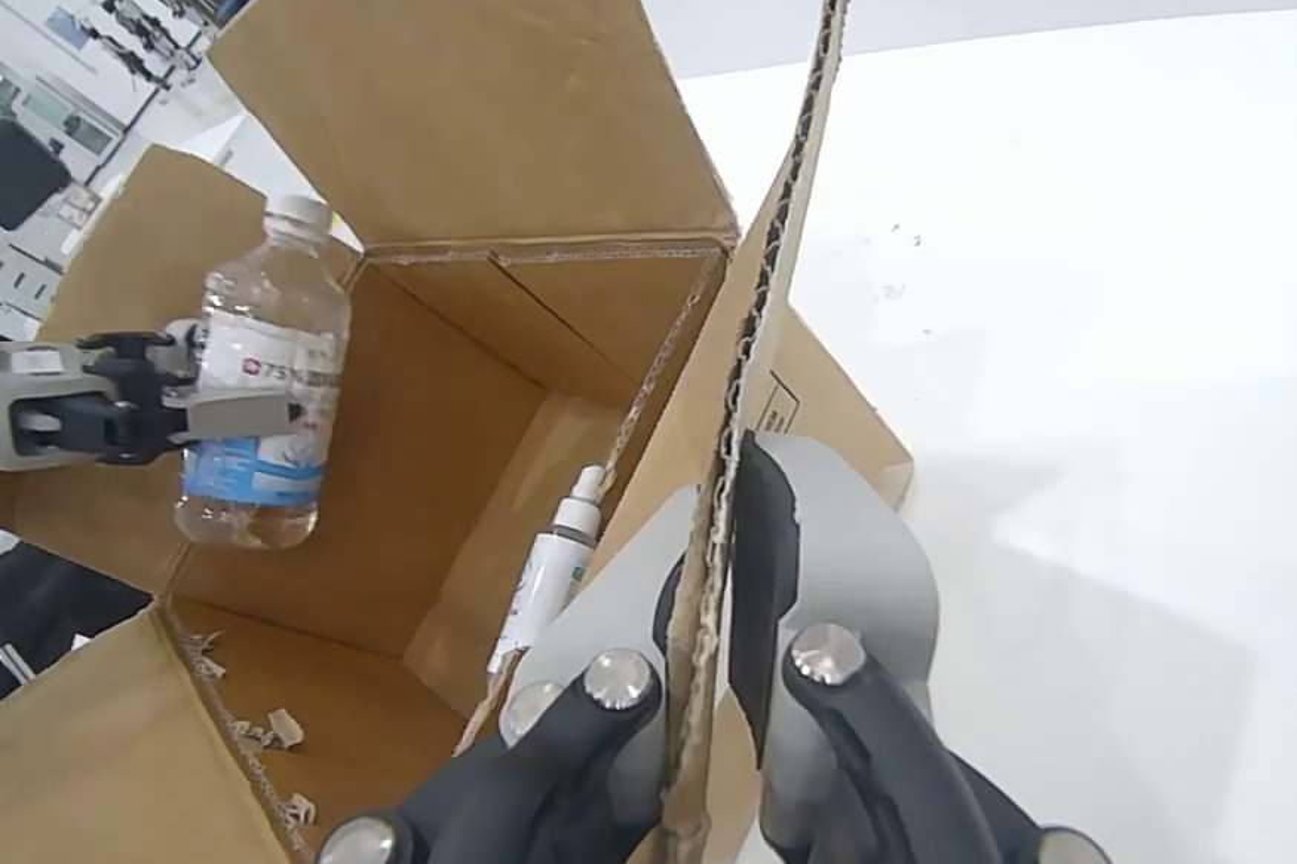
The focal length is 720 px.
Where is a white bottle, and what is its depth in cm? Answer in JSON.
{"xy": [275, 321], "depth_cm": 32.9}
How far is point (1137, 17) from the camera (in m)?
1.155
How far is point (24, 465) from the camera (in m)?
0.290
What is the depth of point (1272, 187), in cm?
29.4
